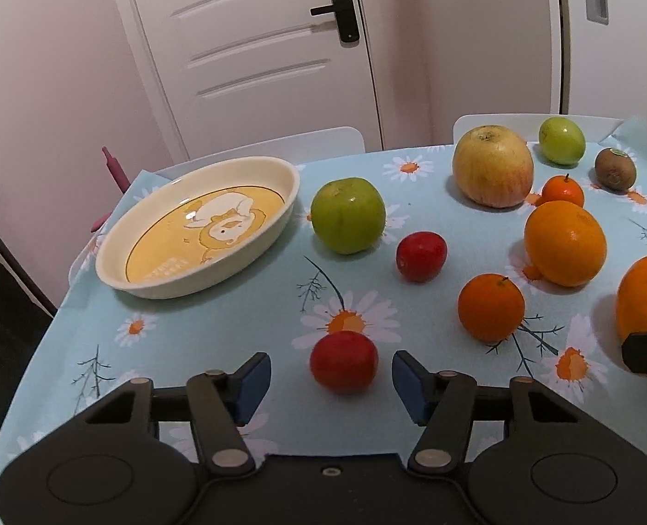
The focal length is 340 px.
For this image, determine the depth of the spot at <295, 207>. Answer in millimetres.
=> 319 mm.
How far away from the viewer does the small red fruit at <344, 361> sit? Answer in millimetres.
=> 154 mm.
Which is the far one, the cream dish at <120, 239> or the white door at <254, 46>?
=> The white door.
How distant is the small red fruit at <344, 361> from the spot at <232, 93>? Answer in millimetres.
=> 1223 mm.
